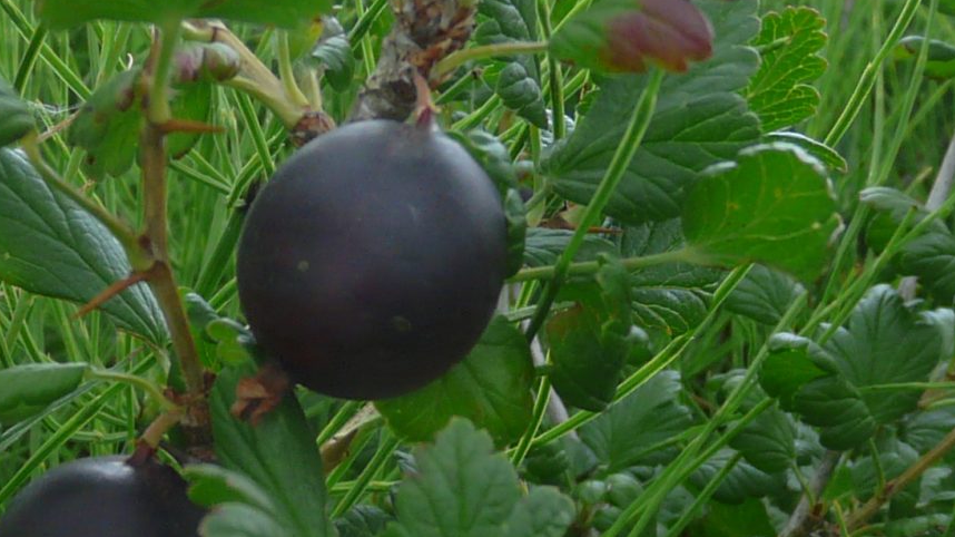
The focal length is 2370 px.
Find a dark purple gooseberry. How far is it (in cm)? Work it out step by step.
Position in the image: (374, 260)
Opposite edges: (283, 370), (460, 148)
Apparent size = sqrt((460 - 283)^2 + (370 - 148)^2) = 284 px
Physical size: about 1.6 cm
Distance from the camera = focal length * physical size / apparent size = 2370 * 1.6 / 284 = 13.4 cm
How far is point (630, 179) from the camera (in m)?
0.16
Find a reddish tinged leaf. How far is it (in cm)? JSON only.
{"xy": [676, 6], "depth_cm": 13.9}
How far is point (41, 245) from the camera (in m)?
0.15
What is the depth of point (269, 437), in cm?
14.5
